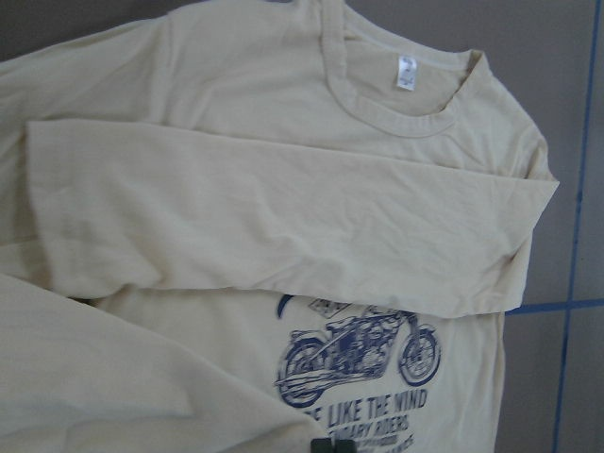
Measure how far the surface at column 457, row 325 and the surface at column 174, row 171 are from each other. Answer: 30.0 cm
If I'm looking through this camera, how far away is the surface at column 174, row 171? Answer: 27.0 cm
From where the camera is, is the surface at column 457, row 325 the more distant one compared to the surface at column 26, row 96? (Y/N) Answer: Y
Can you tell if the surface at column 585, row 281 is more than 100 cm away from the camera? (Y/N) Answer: N
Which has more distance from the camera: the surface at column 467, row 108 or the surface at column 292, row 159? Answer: The surface at column 467, row 108
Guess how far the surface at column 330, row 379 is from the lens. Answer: 34.3 cm
